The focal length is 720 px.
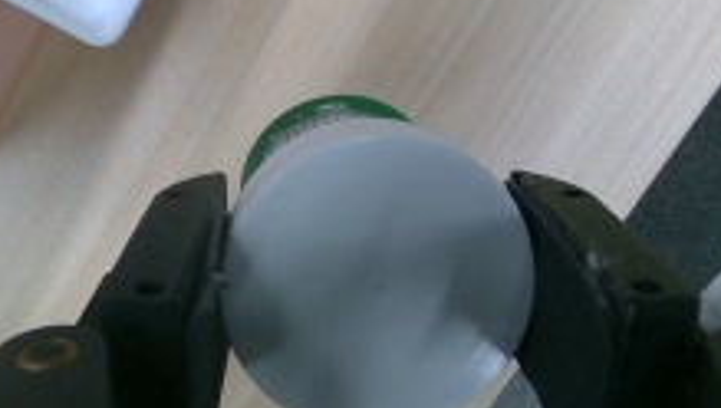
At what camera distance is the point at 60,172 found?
0.214 m

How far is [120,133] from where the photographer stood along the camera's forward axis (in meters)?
0.214

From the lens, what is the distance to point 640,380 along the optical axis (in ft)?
0.251

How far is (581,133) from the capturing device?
0.243 m

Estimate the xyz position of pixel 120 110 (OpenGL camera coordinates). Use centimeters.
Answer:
(-7.4, 2.9, -21.2)

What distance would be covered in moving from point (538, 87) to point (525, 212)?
0.484 feet

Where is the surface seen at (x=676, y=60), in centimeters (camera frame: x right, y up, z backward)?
(10.3, 4.7, -24.2)

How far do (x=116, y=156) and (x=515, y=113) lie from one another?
0.128 meters

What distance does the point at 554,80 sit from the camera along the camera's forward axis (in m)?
0.236

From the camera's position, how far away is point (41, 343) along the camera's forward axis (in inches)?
2.70

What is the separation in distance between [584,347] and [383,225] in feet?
0.088

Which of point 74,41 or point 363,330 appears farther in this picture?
point 74,41

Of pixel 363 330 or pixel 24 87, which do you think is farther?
pixel 24 87

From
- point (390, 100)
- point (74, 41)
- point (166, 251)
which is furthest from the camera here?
point (390, 100)

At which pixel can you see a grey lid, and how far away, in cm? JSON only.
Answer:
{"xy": [370, 274], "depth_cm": 9.0}

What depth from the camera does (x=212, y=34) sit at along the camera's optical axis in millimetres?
212

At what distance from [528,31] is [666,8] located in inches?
1.82

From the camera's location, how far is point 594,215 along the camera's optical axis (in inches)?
3.64
